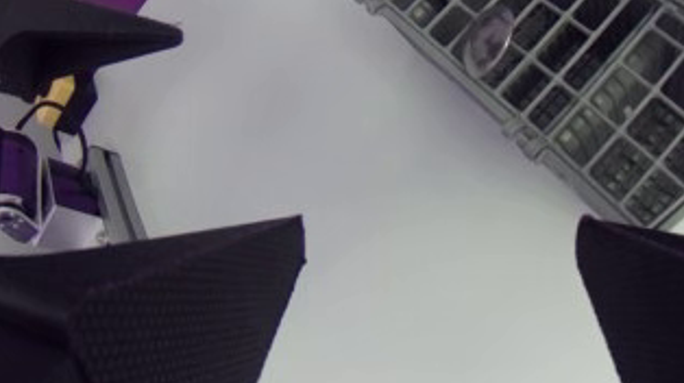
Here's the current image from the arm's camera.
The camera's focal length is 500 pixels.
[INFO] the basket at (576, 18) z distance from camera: 16.2 cm
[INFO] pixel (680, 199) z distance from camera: 13.0 cm
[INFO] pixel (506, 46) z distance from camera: 16.8 cm
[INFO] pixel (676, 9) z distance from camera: 13.6 cm
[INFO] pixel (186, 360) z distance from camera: 6.9 cm
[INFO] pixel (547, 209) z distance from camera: 26.8 cm
